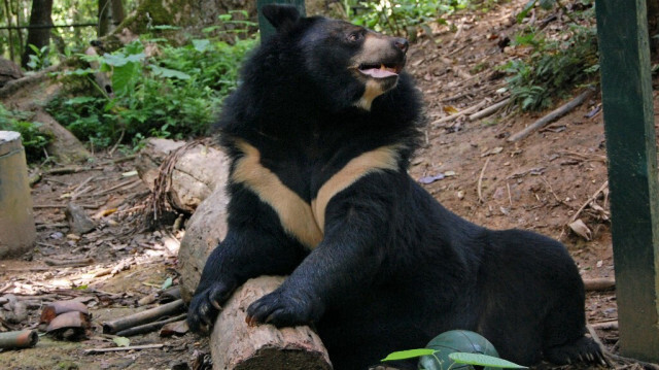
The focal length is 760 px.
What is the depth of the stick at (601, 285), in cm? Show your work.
Edge pixels: (584, 285), (615, 283)
Actual size ~ 19.0 cm
Size in the image = sqrt((615 - 584)**2 + (285 - 283)**2) = 31 px
Depth = focal length * actual size / size in the image = 760 * 19.0 / 31 = 465.8 cm
